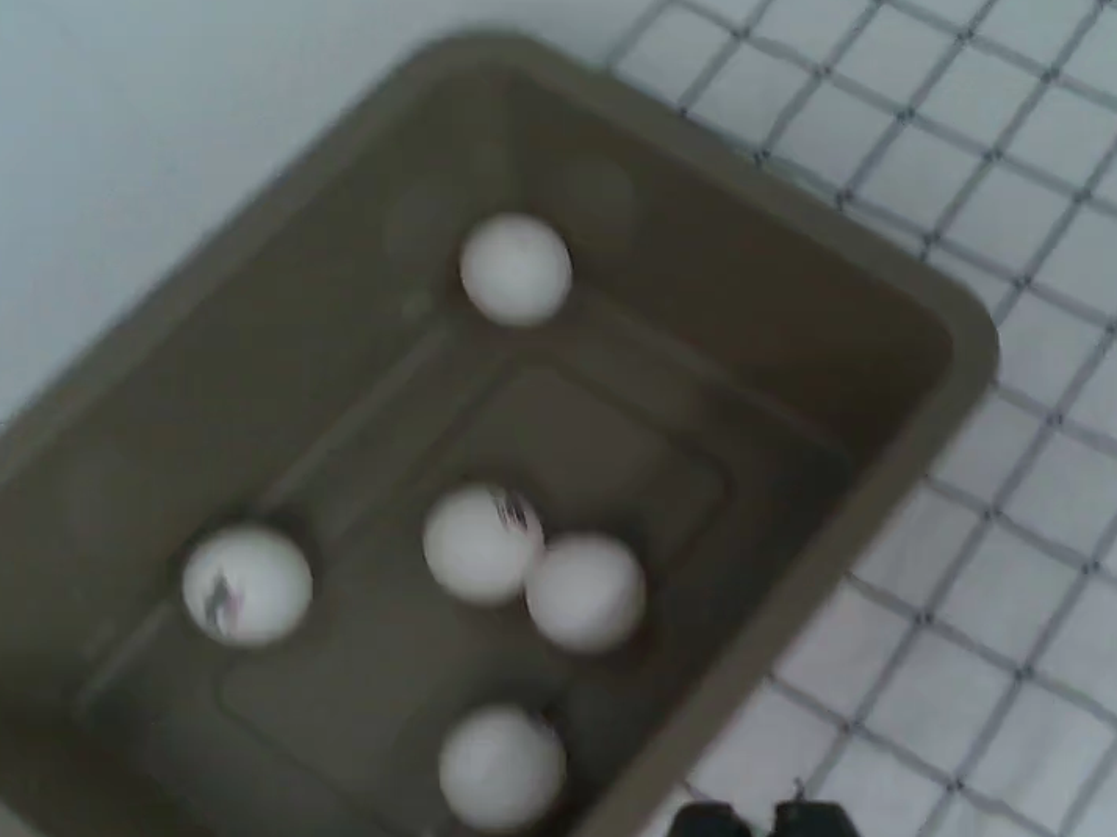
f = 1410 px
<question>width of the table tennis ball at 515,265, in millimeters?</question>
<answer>The table tennis ball at 515,265: about 39 millimeters.</answer>
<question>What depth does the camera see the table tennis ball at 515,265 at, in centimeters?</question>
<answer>Roughly 49.2 centimeters from the viewpoint.</answer>
